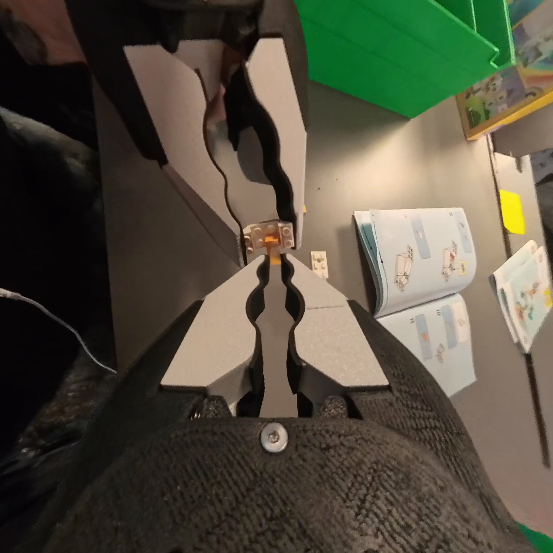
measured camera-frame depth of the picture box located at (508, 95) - 13.1 in
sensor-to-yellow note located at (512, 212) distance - 17.1 in
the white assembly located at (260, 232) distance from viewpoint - 5.4 in
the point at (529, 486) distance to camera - 14.3 in
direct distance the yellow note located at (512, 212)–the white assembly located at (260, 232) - 21.6 in
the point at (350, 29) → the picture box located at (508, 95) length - 12.0 in
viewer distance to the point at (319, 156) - 9.8 in
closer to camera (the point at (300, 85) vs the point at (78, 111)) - The point at (300, 85)
